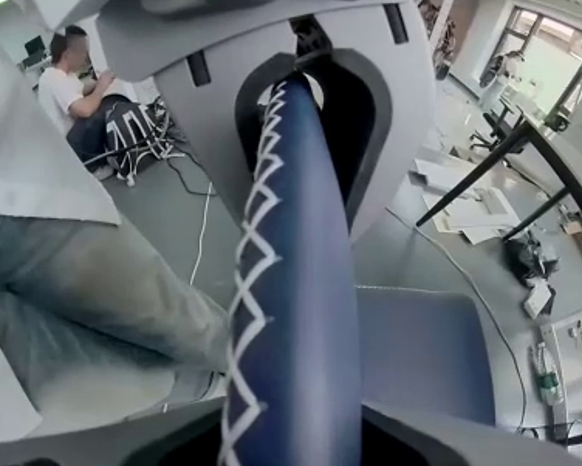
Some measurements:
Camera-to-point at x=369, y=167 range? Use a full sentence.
Relative to the camera, the point at x=369, y=167 sits at a depth of 9.7 centimetres.
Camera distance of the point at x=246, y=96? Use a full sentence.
The z-distance from the camera to the point at x=246, y=96 is 8.2 centimetres.
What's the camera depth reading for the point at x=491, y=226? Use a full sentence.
Looking through the camera, the point at x=491, y=226 is about 123.5 centimetres away.
